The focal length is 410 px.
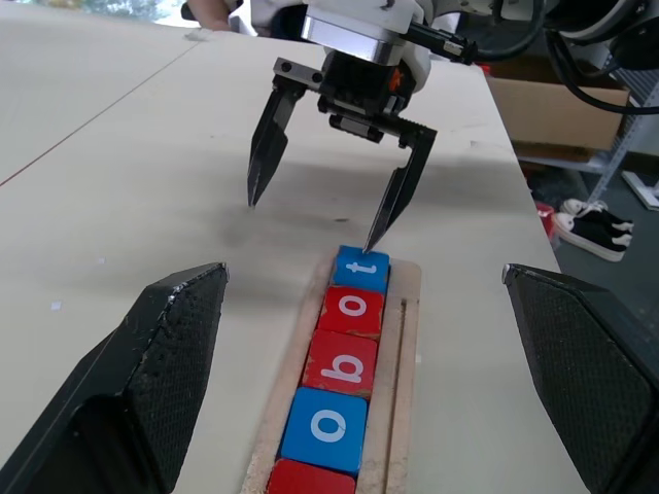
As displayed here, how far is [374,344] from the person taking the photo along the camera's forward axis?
7.61 inches

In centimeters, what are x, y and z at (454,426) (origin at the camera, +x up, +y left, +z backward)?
(-7.6, -5.4, -17.4)

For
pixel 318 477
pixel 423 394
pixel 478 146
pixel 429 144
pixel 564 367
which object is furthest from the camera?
pixel 478 146

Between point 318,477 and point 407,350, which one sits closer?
point 318,477

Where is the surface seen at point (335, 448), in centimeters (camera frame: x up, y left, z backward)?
(-7.6, -0.2, -15.6)

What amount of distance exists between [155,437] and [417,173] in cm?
19.5

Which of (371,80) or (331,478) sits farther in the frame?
(371,80)

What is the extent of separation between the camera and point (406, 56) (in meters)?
0.22

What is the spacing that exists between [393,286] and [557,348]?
0.15 meters

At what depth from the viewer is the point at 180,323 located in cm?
7.4

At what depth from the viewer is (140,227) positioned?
0.25 metres

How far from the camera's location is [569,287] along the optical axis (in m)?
0.08

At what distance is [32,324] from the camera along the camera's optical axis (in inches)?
7.39

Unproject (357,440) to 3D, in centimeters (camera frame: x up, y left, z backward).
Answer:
(-7.5, -1.1, -15.9)

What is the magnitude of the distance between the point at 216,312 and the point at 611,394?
0.08 m

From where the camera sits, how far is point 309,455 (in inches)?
6.03

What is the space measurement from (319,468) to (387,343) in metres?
0.07

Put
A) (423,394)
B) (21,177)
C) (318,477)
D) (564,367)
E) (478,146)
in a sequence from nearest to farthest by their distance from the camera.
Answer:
(564,367) → (318,477) → (423,394) → (21,177) → (478,146)

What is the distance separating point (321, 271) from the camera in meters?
0.24

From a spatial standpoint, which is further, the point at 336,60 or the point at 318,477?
the point at 336,60

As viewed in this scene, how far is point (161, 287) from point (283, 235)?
0.18 metres

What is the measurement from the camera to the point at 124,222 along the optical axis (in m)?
0.25

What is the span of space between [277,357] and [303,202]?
127mm
